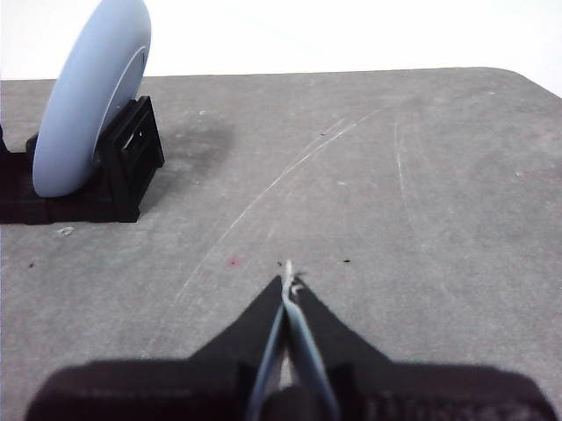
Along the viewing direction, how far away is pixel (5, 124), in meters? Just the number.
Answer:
0.558
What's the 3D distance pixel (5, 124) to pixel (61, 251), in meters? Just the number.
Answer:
0.351
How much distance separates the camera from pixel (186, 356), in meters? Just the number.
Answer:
0.241
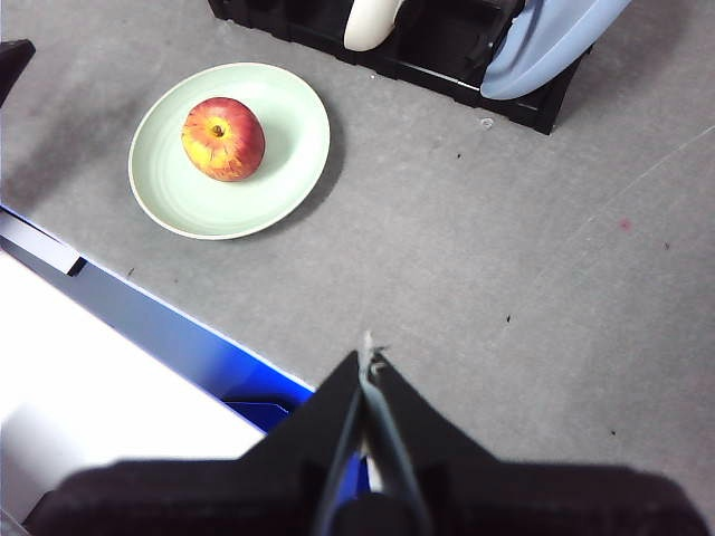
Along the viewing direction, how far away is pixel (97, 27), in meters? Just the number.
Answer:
0.594
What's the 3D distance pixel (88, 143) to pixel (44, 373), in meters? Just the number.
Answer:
0.240
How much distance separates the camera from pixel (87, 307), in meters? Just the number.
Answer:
0.475
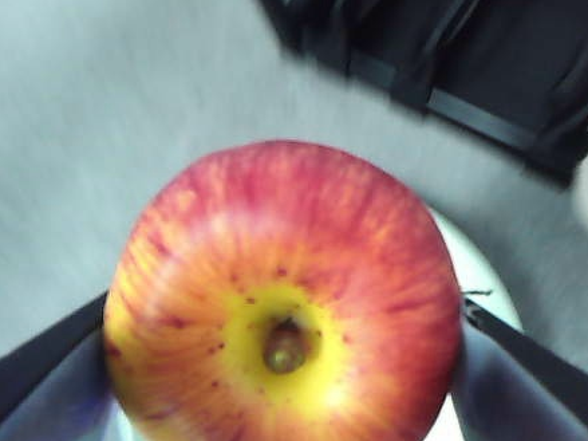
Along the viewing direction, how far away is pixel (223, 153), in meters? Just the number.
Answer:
0.112
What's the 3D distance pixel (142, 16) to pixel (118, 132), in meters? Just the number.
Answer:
0.089
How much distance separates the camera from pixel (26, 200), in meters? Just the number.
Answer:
0.396
